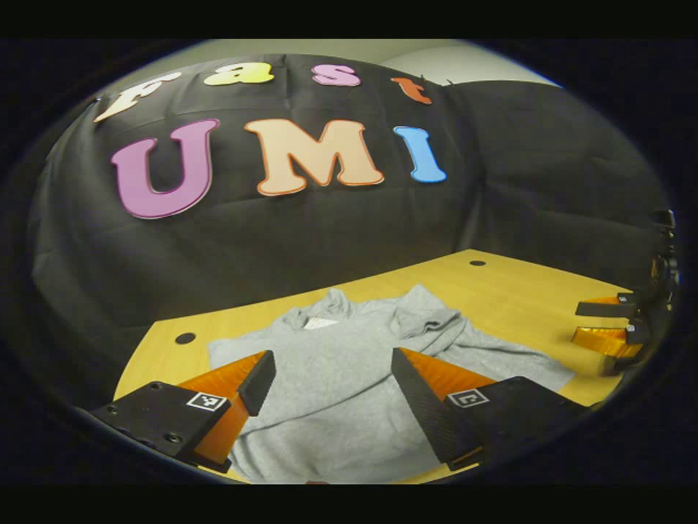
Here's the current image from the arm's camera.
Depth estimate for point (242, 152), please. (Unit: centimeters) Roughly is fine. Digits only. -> 44
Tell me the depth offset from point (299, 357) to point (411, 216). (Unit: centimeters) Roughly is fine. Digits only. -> 40
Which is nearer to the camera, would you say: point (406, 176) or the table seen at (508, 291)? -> table seen at (508, 291)
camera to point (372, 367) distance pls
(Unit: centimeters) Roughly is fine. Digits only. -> 29
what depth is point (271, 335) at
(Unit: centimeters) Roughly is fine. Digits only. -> 41
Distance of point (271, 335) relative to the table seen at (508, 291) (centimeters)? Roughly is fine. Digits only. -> 58
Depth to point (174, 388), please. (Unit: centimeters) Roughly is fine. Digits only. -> 6
